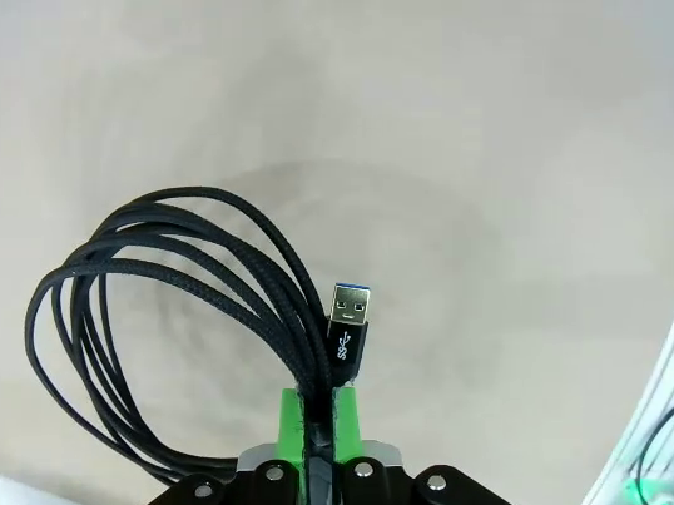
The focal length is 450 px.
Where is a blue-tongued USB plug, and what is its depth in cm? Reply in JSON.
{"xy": [348, 325], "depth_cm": 15.3}
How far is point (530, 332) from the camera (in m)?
0.231
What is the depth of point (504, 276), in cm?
22.1
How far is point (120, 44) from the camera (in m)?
0.197
